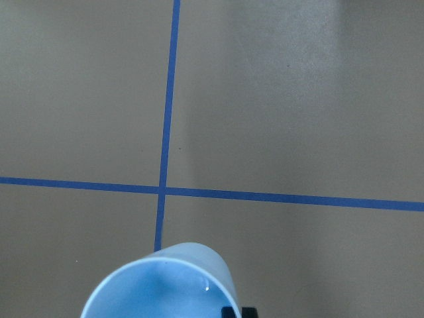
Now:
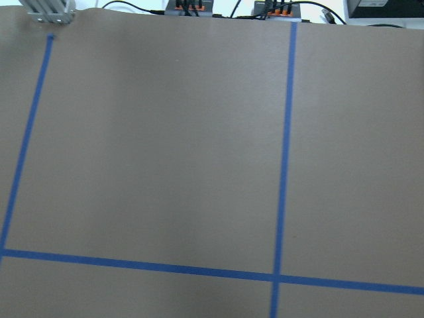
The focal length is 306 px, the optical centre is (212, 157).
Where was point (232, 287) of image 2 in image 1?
[135, 200]
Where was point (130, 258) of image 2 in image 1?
[46, 176]
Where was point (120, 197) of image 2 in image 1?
[35, 121]
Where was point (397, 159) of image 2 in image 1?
[316, 47]
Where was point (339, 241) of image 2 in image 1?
[243, 147]
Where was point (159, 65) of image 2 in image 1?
out of view
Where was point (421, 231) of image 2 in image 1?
[340, 130]
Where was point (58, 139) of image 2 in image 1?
out of view
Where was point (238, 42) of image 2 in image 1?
out of view
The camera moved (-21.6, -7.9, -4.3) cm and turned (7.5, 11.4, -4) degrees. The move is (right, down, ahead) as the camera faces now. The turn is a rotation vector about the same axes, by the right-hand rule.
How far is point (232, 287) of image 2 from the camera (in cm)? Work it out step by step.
Match in image 1: (135, 200)
Lens distortion: small
Without the rotation = (135, 200) rotated by (-7.5, -11.4, 4) degrees = (58, 239)
Shift in x = 58 - 232 = -174 px
Pixels from centre = 58 - 212 = -154 px
Depth = (focal length * move right - pixels from centre * move ahead) / shift = (306 * (-21.6) - (-154) * (-4.3)) / (-174) = (-6609.6 - 662.2) / (-174) = -7271.8 / (-174) = 41.8 cm
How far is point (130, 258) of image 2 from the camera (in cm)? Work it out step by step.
Match in image 1: (46, 176)
Lens distortion: small
Without the rotation = (46, 176) rotated by (-7.5, -11.4, 4) degrees = (-50, 207)
Shift in x = -50 - 130 = -180 px
Pixels from centre = -50 - 212 = -262 px
Depth = (focal length * move right - pixels from centre * move ahead) / shift = (306 * (-21.6) - (-262) * (-4.3)) / (-180) = (-6609.6 - 1126.6) / (-180) = -7736.2 / (-180) = 43.0 cm
